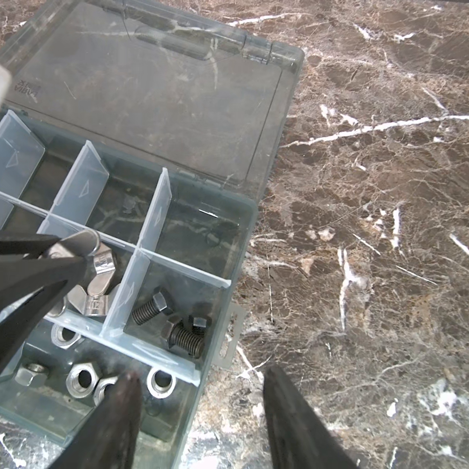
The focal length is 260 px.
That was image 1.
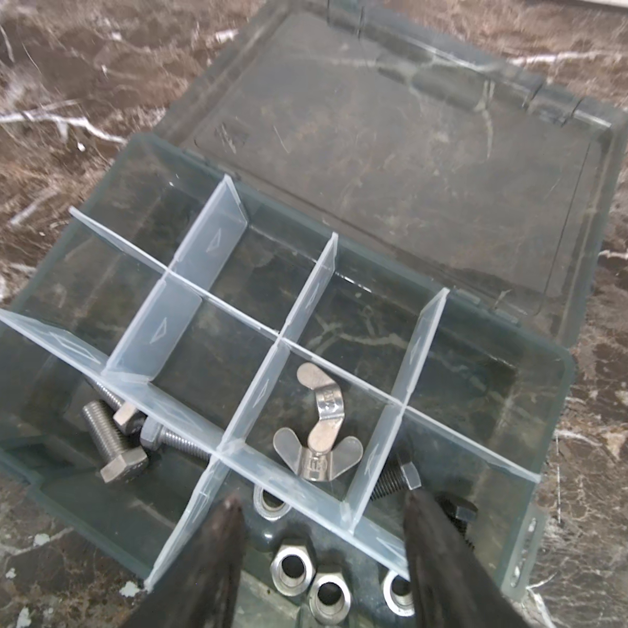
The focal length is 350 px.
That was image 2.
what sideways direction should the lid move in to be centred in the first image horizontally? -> Right.
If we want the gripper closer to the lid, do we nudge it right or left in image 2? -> Right.
